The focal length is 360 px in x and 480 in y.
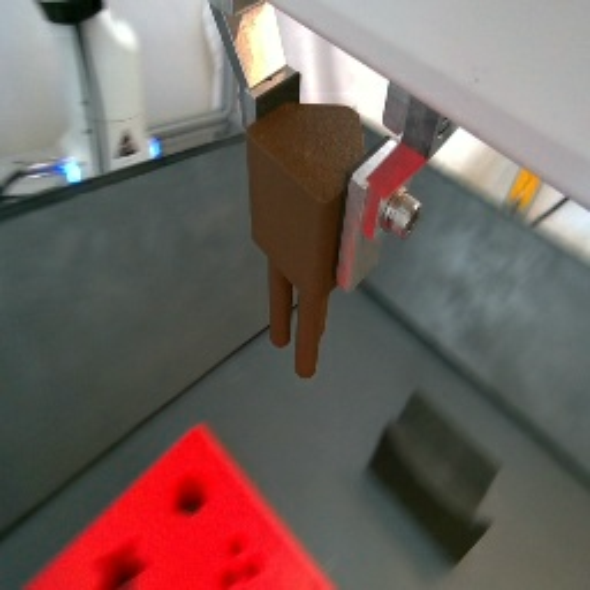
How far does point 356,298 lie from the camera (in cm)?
63.5

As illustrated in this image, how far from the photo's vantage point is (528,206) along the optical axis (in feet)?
2.027

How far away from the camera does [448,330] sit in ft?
1.906

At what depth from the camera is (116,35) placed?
0.501 meters

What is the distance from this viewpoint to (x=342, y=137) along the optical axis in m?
0.123

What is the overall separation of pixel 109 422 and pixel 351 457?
0.288 meters

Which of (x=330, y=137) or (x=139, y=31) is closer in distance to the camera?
(x=330, y=137)

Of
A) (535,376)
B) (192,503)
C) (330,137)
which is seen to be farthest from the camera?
(535,376)

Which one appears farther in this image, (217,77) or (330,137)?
(217,77)

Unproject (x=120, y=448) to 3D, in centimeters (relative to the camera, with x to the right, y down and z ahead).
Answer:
(-19.0, 12.9, 40.8)

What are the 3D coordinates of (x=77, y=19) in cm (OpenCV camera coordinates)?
(-27.4, -27.1, 46.5)

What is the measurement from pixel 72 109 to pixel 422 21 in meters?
0.616

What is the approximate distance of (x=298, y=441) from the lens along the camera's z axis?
452 mm

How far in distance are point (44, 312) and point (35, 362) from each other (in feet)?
0.129

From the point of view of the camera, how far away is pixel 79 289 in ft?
1.281

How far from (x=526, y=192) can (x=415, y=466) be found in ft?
1.434

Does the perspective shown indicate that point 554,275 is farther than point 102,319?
Yes

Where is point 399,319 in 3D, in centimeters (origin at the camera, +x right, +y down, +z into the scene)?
(19.2, 2.8, 61.9)

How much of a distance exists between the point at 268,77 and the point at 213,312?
1.262 feet

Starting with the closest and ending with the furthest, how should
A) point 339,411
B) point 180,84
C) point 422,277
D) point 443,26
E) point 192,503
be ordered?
1. point 443,26
2. point 192,503
3. point 339,411
4. point 422,277
5. point 180,84

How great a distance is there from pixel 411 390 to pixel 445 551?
0.175m

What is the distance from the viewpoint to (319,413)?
48.1 cm

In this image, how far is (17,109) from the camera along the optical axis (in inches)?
28.78
